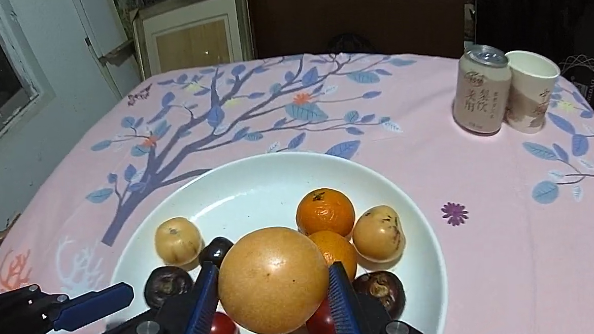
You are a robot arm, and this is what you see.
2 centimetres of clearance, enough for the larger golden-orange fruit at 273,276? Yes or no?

No

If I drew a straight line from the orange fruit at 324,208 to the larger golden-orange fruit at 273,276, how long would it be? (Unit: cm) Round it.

13 centimetres

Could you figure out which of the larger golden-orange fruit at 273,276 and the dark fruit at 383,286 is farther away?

The dark fruit

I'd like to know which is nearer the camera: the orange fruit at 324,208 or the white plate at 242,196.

The orange fruit

